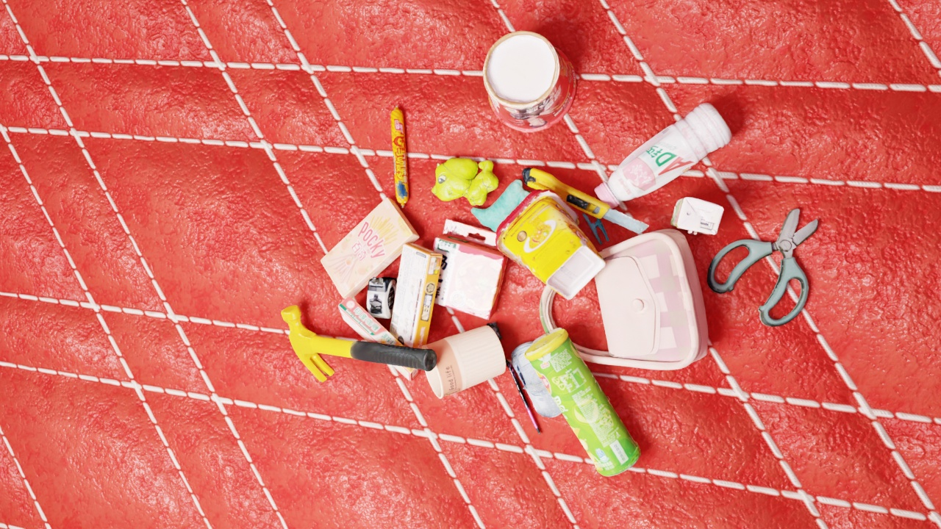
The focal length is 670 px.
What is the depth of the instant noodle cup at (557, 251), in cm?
96.2
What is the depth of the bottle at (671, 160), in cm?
96.6
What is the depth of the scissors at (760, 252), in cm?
95.7
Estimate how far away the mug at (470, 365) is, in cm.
102.3
